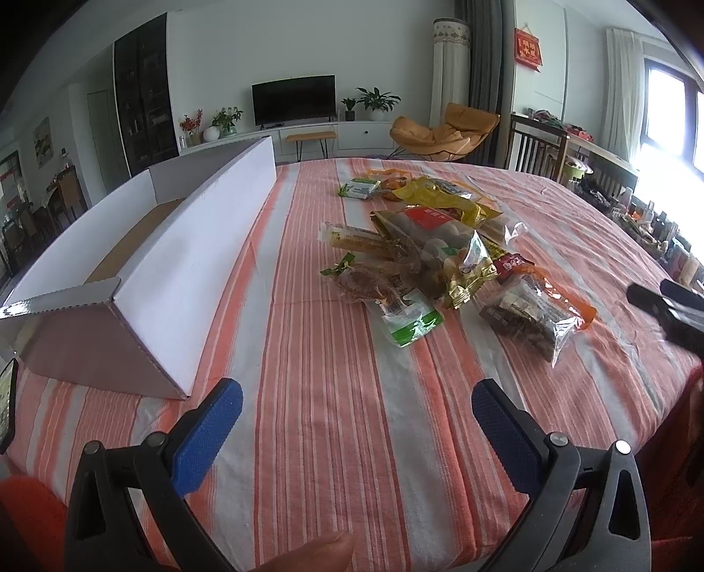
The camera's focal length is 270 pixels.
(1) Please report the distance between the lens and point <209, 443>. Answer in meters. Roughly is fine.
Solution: 0.07 meters
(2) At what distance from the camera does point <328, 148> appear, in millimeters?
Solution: 2379 millimeters
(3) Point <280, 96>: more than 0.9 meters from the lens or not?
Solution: Yes
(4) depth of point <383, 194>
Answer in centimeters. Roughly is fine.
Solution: 40 centimeters
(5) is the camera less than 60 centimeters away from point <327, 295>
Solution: Yes
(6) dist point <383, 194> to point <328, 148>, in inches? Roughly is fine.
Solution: 95 inches
